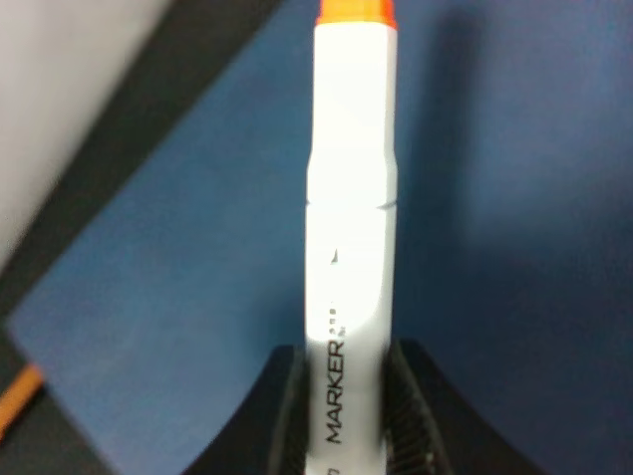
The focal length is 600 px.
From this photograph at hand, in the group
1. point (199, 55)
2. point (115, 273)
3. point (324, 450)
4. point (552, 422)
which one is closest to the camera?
point (324, 450)

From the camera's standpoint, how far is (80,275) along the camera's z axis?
157mm

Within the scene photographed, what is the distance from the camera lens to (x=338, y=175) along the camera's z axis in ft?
0.320

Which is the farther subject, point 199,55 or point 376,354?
point 199,55

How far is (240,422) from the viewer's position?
8.3 cm

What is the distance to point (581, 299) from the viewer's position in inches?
5.04

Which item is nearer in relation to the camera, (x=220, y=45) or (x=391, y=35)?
(x=391, y=35)

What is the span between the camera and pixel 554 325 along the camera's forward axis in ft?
0.421

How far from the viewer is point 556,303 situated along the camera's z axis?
12.9 centimetres

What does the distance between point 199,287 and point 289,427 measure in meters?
0.066

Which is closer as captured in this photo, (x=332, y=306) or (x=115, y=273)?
(x=332, y=306)

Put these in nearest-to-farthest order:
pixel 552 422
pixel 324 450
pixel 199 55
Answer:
pixel 324 450
pixel 552 422
pixel 199 55

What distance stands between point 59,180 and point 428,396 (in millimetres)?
136

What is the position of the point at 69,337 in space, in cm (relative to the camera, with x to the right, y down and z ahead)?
(-6.2, 2.5, 15.3)

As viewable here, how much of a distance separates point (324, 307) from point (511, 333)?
5.0cm

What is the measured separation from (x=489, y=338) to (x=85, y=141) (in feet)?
0.416

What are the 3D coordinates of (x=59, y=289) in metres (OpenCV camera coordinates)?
(-0.066, 0.013, 0.157)

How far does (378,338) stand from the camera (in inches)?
4.07

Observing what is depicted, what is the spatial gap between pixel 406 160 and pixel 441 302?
1.35 inches

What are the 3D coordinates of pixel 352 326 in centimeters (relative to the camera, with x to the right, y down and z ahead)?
(0.6, 1.5, 10.1)

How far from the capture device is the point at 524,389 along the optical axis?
128 mm

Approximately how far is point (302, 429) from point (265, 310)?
54 mm

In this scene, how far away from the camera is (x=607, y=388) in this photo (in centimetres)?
12.4
